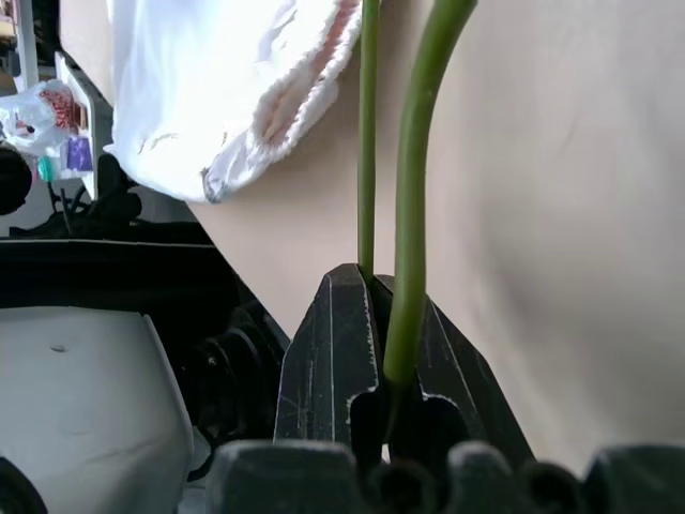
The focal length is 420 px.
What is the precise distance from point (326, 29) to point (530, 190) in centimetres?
8.3

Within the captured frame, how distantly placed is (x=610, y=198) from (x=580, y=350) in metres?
0.037

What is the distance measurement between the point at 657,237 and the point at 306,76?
0.114 metres

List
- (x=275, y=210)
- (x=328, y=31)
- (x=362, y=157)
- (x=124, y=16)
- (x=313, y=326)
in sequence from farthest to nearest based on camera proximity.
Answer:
(x=124, y=16) → (x=275, y=210) → (x=328, y=31) → (x=362, y=157) → (x=313, y=326)

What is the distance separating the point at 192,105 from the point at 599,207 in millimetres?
210

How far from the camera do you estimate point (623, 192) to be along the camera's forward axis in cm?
9.1

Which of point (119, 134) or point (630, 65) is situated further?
point (119, 134)

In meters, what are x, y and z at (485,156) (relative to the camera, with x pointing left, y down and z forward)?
(-0.039, -0.026, 0.113)

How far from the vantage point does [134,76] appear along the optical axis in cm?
29.4

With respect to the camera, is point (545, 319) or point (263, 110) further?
point (263, 110)

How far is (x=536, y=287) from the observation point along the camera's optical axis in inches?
4.26

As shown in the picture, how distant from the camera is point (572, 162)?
0.097 metres

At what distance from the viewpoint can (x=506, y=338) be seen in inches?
4.61

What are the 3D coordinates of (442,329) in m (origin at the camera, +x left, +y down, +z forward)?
(-0.017, 0.013, 0.070)

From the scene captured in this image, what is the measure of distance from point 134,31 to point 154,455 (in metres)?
0.281

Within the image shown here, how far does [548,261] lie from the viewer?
0.344 feet

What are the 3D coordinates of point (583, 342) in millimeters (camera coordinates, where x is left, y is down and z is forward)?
(-59, 22, 101)

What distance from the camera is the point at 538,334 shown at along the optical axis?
110 millimetres

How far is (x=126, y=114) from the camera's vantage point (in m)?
0.315

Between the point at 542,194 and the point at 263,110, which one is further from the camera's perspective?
the point at 263,110

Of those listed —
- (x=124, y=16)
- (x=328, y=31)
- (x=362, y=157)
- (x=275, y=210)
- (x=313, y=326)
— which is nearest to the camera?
(x=313, y=326)

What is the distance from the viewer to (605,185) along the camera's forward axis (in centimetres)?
9.3
